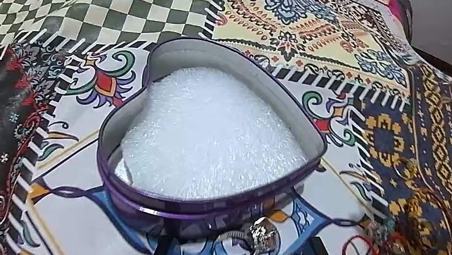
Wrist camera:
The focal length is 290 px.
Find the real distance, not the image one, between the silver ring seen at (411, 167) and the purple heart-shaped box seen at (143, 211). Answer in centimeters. about 19.7 cm
